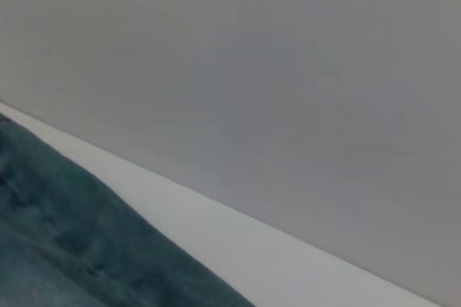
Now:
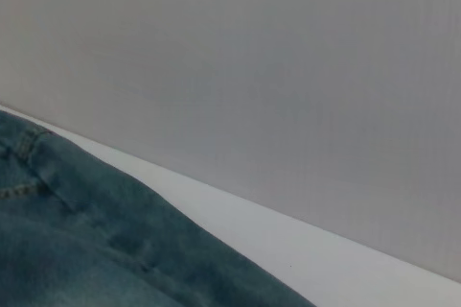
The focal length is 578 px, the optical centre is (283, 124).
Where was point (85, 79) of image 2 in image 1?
[52, 62]
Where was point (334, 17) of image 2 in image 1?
[309, 17]
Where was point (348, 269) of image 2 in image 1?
[308, 271]
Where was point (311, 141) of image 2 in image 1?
[279, 140]
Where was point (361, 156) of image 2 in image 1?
[328, 159]
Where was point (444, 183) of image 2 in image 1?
[408, 191]
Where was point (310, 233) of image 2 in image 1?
[273, 232]
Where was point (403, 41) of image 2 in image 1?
[375, 46]
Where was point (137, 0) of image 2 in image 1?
out of view
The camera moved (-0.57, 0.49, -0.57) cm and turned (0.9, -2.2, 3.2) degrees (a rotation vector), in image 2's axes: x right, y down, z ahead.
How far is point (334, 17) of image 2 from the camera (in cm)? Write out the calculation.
In image 1: (309, 17)
Lens distortion: small
Corrected for the turn = (309, 17) rotated by (-0.9, 2.2, -3.2) degrees = (325, 24)
Shift in x = 325 - 334 = -9 px, too small to triangulate
Depth by eye ≈ 32.6 cm
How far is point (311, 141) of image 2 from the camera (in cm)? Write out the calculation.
In image 1: (279, 140)
Lens distortion: small
Corrected for the turn = (279, 140) rotated by (-0.9, 2.2, -3.2) degrees = (302, 149)
Shift in x = 302 - 311 = -9 px, too small to triangulate
Depth by eye ≈ 37.0 cm
